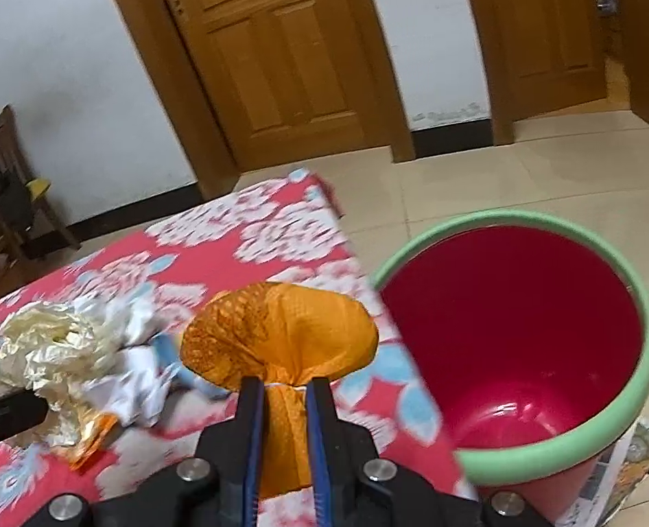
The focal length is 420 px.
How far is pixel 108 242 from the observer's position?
1999 mm

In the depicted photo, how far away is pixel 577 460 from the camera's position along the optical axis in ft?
0.583

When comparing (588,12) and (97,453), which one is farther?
(588,12)

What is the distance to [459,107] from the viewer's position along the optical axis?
158.4 centimetres

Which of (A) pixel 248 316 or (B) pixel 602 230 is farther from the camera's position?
(B) pixel 602 230

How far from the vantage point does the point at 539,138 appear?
1.611 meters

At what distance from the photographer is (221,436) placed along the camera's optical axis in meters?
0.086

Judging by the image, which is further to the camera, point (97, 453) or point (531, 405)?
point (531, 405)

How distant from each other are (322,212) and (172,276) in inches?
6.39

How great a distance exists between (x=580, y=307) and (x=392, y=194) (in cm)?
125.2

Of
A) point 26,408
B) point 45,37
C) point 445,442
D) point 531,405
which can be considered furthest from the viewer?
point 45,37

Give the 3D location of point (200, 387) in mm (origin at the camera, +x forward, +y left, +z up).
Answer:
(252, 78, -79)

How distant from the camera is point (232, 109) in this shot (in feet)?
6.357

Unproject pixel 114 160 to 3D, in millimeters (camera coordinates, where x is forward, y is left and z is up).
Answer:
(1841, 1019, 521)

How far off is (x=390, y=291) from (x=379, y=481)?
1.004 ft

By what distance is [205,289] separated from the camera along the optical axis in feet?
1.191

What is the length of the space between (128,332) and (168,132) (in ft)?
5.472

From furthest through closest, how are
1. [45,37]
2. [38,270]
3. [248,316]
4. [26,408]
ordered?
1. [38,270]
2. [45,37]
3. [26,408]
4. [248,316]

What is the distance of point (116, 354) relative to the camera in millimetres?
285

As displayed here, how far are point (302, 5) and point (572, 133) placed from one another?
4.250 ft

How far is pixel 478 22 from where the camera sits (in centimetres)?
135.4

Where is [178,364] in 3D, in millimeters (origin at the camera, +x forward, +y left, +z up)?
(265, 98, -68)

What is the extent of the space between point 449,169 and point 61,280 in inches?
57.00
